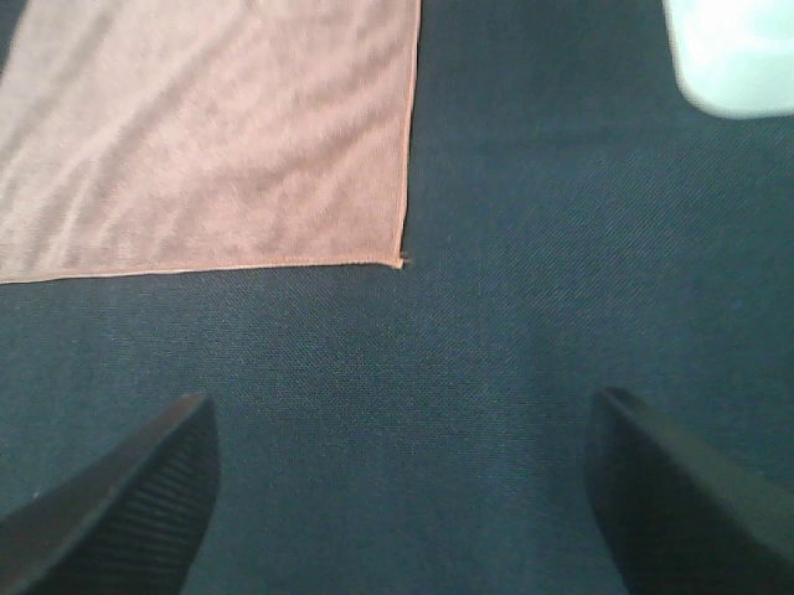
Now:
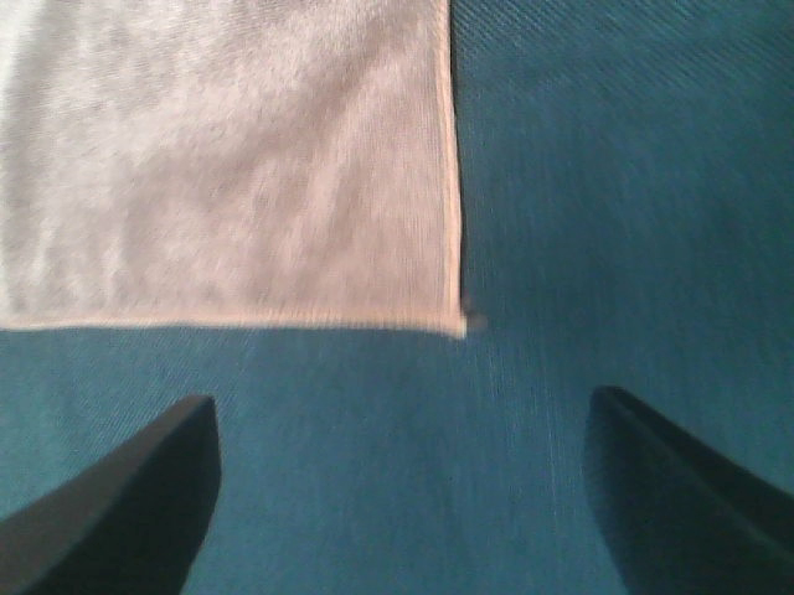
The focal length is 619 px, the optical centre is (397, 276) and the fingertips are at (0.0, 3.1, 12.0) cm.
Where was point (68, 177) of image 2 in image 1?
[145, 182]
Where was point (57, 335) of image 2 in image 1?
[96, 285]
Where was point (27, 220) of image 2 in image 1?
[103, 206]
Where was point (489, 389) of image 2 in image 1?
[412, 304]
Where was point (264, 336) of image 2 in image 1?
[266, 282]
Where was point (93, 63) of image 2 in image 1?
[188, 122]
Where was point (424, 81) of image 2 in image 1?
[395, 140]
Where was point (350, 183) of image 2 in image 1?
[343, 188]
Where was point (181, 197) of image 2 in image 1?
[229, 193]
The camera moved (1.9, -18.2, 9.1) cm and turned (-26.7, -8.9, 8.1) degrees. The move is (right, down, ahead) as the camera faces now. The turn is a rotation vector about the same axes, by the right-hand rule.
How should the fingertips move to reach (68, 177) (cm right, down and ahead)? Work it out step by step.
Same point in image 1: (145, 182)
Lens distortion: small
Corrected for the turn = (145, 182) rotated by (26.7, 8.9, -8.1) degrees = (183, -107)
Disparity in y = -107 - 177 = -284 px
Pixels from centre = -107 - 276 = -383 px
Depth = (focal length · move down - pixels from centre · move ahead) / disparity = (619 · (-18.2) - (-383) · 9.1) / (-284) = (-11265.8 - (-3485.3)) / (-284) = -7780.5 / (-284) = 27.4 cm
Right of the camera ≈ -14.3 cm
Down from the camera ≈ -4.3 cm
From the fingertips = (right, down, depth) - fingertips = (-14.3, -4.3, 27.4) - (0.0, 3.1, 12.0) = (-14.3, -7.4, 15.4) cm
Between the fingers? no
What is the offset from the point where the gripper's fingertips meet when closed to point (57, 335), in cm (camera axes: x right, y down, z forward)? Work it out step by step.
Same point in image 1: (96, 285)
Lens distortion: small
Corrected for the turn = (96, 285) rotated by (26.7, 8.9, -8.1) degrees = (171, 25)
Disparity in y = 25 - 335 = -310 px
Pixels from centre = 25 - 276 = -251 px
Depth = (focal length · move down - pixels from centre · move ahead) / disparity = (619 · (-18.2) - (-251) · 9.1) / (-310) = (-11265.8 - (-2284.1)) / (-310) = -8981.7 / (-310) = 29.0 cm
Right of the camera ≈ -15.7 cm
Down from the camera ≈ 2.7 cm
From the fingertips = (right, down, depth) - fingertips = (-15.7, 2.7, 29.0) - (0.0, 3.1, 12.0) = (-15.7, -0.4, 17.0) cm
Between the fingers? no
